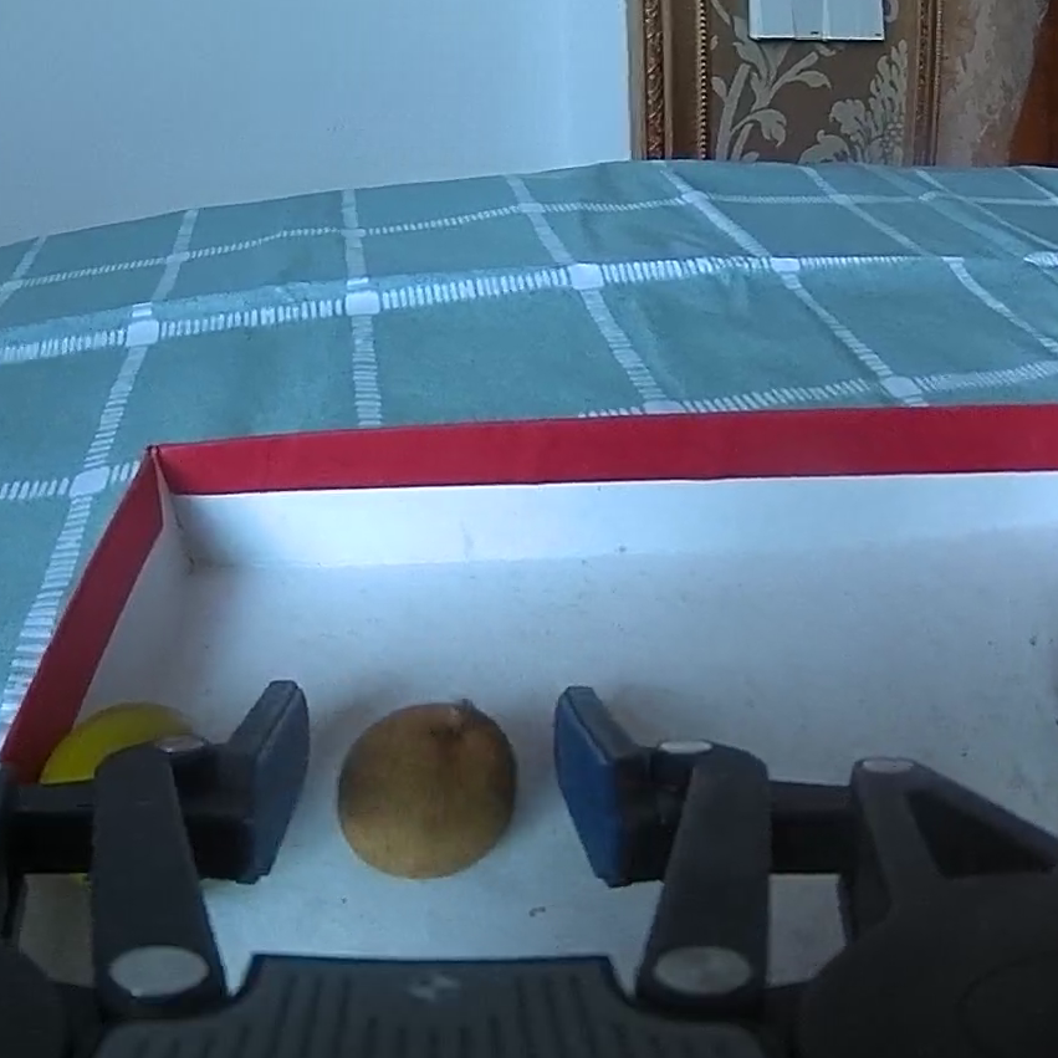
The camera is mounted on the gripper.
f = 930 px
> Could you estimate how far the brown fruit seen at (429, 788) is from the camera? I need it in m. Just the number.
0.142
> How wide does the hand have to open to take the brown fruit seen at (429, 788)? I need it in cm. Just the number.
3.0
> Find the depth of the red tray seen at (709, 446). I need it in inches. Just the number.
8.3
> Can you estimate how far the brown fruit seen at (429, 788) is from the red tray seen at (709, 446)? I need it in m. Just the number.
0.110
